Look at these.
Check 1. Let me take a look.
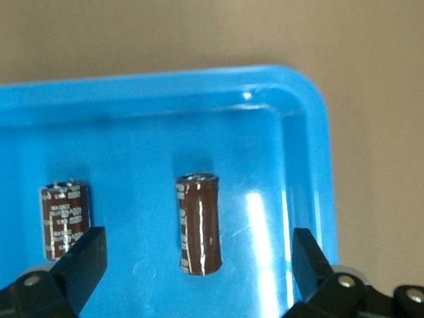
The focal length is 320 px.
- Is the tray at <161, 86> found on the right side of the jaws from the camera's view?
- No
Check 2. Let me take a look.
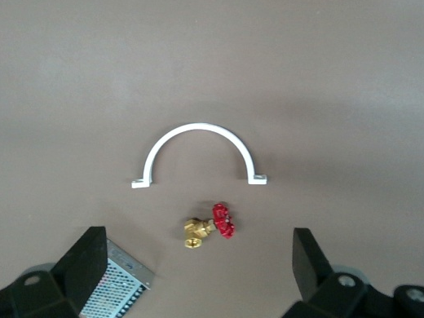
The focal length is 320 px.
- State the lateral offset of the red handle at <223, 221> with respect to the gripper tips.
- Right 0.016 meters
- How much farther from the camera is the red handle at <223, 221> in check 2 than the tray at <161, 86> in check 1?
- 0.257 meters
